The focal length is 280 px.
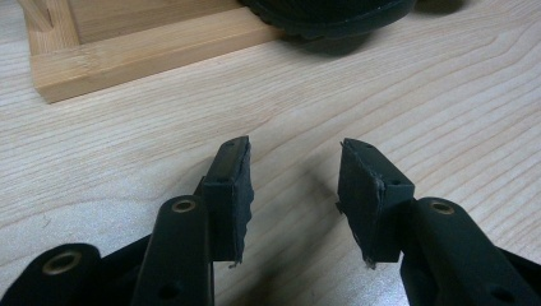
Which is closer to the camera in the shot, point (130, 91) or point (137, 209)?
point (137, 209)

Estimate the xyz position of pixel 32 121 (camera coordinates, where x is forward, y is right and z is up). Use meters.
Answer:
(0.117, -0.102, 0.014)

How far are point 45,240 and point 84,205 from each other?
0.051ft

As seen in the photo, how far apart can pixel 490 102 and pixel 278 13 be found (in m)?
0.121

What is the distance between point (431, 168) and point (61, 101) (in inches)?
6.63

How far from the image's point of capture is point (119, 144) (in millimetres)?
115

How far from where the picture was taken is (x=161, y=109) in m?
0.126

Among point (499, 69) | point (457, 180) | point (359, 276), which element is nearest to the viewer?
point (359, 276)

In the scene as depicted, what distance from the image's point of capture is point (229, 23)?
14.4 centimetres

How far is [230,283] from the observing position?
9.3 cm

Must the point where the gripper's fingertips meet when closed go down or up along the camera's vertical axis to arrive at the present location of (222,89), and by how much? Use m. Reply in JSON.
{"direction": "up", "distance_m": 0.038}

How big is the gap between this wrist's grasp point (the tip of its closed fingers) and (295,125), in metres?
0.025

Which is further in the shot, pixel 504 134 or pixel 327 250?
pixel 504 134

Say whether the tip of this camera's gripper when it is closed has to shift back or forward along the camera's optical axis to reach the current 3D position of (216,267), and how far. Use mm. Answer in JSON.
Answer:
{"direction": "back", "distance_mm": 17}

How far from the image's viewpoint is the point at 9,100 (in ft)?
0.400

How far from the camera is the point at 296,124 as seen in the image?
12.8 centimetres

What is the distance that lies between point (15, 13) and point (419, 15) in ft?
0.776

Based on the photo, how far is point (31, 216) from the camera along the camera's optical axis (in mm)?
99

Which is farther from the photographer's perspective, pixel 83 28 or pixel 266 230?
pixel 83 28

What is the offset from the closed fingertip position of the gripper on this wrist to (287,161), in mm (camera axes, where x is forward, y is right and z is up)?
(5, -2, 4)

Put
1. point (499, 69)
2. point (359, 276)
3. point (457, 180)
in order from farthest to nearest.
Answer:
point (499, 69) > point (457, 180) > point (359, 276)

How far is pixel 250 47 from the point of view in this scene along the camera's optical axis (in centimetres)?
15.1

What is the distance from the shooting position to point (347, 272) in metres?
0.098

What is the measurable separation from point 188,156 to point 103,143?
0.117 ft

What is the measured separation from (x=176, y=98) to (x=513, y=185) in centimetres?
15.7

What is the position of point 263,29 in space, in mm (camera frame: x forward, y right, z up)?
(146, -4, 65)

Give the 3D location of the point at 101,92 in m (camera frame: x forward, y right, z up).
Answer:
(0.128, -0.079, 0.028)
